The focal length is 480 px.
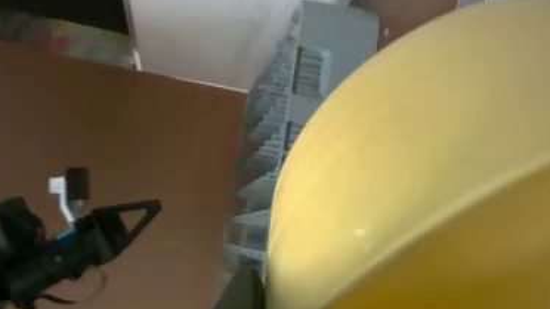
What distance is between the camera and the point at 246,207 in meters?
1.008

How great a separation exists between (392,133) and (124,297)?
1.170 m

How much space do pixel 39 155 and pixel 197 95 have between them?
1.335ft

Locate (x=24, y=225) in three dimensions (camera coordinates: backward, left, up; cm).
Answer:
(-62.7, 32.7, -9.2)

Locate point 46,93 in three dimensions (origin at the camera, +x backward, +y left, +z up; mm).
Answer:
(-1158, 562, 149)

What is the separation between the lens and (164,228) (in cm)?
117.3

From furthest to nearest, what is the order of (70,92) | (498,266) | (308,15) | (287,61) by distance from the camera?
(70,92) → (287,61) → (308,15) → (498,266)

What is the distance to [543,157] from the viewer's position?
5.8 cm

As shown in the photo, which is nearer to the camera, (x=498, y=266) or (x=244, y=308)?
(x=244, y=308)

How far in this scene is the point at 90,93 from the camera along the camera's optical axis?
1.181 metres

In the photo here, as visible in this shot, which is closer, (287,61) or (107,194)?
(287,61)

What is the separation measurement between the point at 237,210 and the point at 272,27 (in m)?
0.391

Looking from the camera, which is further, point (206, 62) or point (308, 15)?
point (206, 62)

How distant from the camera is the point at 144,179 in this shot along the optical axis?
46.40 inches

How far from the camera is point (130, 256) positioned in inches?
45.16

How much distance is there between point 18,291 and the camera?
0.606 meters

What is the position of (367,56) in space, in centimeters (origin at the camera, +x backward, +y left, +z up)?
(-59.0, -11.4, 12.1)

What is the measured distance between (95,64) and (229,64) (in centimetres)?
37.6

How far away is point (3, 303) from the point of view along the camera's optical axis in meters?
0.599

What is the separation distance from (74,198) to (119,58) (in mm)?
613

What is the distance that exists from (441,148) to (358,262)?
0.064 ft

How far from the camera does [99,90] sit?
46.73 inches

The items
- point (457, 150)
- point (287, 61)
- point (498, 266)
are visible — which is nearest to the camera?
point (457, 150)
